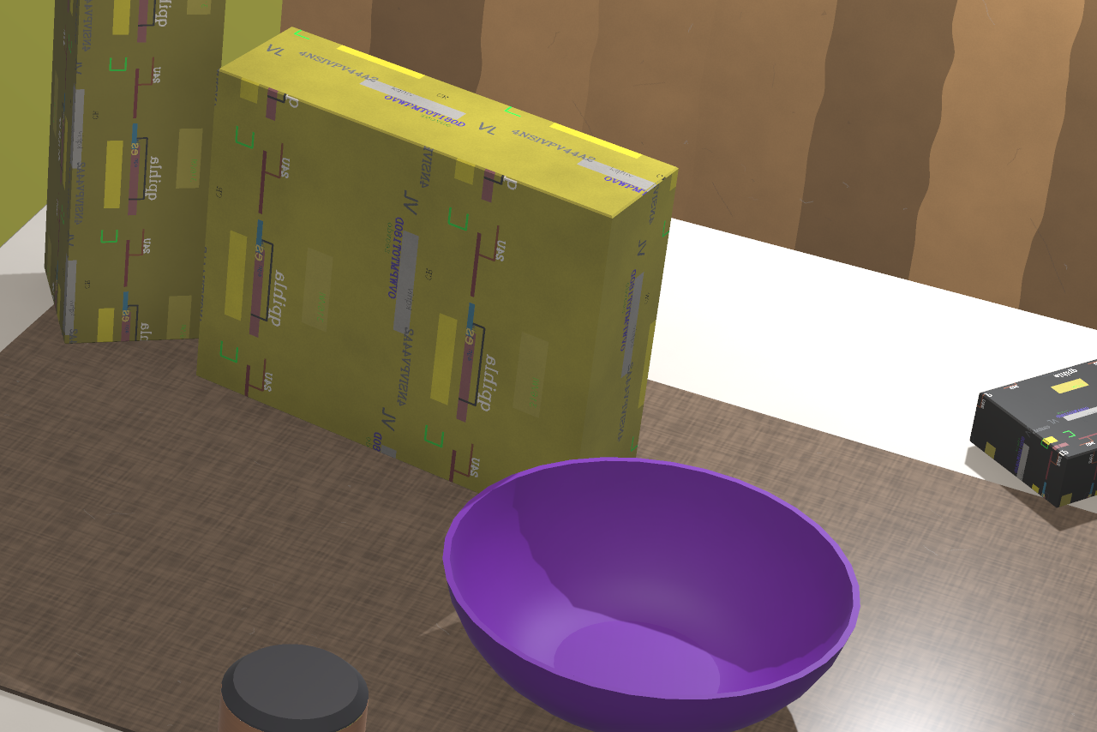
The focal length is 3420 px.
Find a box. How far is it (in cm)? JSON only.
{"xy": [427, 265], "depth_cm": 154.4}
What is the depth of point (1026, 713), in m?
1.484
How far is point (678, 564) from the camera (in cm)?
152.0
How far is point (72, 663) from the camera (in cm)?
143.9
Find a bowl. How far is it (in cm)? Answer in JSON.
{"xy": [648, 594], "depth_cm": 151.5}
